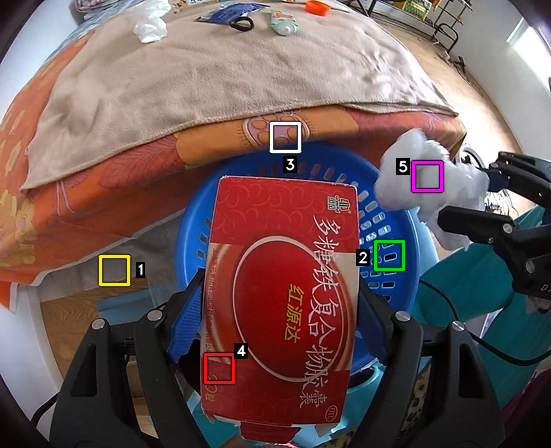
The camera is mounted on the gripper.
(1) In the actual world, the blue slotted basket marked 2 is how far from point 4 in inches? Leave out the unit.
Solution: 9.1
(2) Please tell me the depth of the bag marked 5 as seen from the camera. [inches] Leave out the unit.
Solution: 4.3
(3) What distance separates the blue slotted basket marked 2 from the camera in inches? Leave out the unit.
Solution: 9.2
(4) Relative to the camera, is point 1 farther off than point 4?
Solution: yes
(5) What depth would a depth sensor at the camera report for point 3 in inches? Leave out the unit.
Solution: 6.3
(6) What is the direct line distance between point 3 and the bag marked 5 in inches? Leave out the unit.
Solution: 4.3
